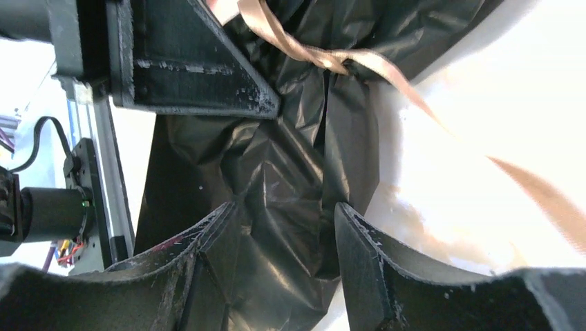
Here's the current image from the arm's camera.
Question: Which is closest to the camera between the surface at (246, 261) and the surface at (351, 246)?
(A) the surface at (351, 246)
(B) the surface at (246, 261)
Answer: A

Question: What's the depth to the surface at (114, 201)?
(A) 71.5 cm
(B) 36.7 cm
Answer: B

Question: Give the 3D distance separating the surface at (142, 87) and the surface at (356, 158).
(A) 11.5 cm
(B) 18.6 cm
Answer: A

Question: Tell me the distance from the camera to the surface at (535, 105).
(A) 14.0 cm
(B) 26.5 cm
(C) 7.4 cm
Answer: A

